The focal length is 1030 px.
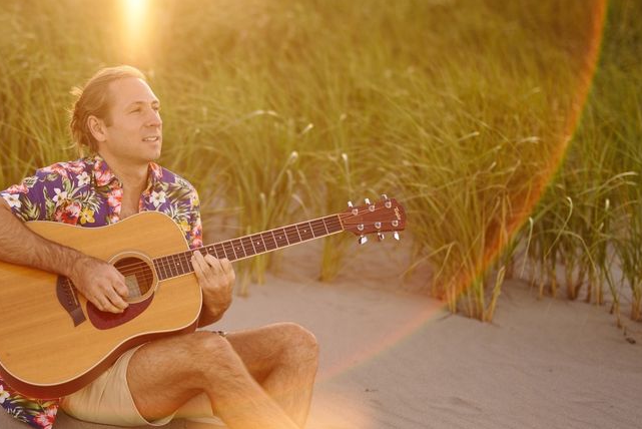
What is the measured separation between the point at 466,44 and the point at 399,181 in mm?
4771

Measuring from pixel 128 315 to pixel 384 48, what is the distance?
6679mm

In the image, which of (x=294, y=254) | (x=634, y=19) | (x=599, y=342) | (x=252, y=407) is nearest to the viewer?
(x=252, y=407)

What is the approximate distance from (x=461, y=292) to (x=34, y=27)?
452 cm

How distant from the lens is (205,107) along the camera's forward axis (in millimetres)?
6567

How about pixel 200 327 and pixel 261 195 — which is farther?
pixel 261 195

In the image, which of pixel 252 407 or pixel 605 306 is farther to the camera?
pixel 605 306

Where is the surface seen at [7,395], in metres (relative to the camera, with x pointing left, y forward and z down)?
(1.17, 3.75, 0.68)

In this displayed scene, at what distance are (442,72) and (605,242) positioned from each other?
9.53 ft

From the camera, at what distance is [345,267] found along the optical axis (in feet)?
21.3

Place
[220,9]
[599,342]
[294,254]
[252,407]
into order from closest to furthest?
[252,407] → [599,342] → [294,254] → [220,9]

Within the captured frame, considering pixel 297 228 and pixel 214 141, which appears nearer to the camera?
pixel 297 228

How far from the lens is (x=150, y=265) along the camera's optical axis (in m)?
3.56

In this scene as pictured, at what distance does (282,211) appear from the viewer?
20.6 feet

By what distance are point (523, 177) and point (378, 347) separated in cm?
141

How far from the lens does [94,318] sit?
3.49 m

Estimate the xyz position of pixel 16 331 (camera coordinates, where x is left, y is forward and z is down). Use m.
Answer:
(1.05, 3.46, 0.40)

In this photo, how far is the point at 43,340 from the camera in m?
3.47

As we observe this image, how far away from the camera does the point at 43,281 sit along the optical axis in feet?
11.6

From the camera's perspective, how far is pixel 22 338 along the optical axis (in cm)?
346

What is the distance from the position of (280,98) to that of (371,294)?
187 cm

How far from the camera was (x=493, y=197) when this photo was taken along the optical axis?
589 centimetres

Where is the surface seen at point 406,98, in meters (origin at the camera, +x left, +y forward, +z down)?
(-0.57, 7.08, -0.79)
